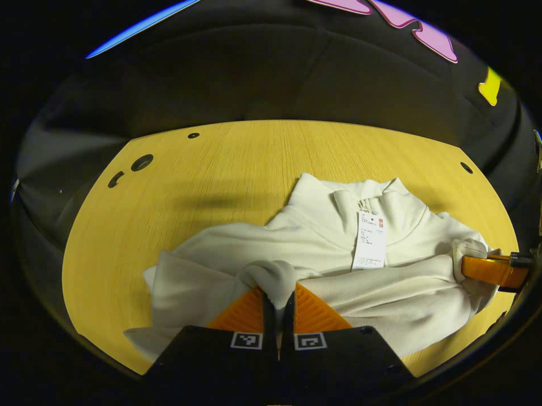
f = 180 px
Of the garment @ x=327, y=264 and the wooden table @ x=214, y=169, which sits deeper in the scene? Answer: The wooden table.
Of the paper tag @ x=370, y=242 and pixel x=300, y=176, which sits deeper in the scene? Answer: Pixel x=300, y=176.
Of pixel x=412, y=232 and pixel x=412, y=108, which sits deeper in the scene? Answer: Pixel x=412, y=108.
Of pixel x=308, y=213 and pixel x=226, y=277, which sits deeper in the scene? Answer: Pixel x=308, y=213.
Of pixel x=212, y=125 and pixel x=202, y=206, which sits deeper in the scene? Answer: Pixel x=212, y=125.
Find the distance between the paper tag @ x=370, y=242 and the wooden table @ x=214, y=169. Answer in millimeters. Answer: 248mm.
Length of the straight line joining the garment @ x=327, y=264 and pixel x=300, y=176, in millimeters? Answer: 135mm.
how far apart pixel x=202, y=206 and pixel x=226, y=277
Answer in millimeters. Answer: 116mm.
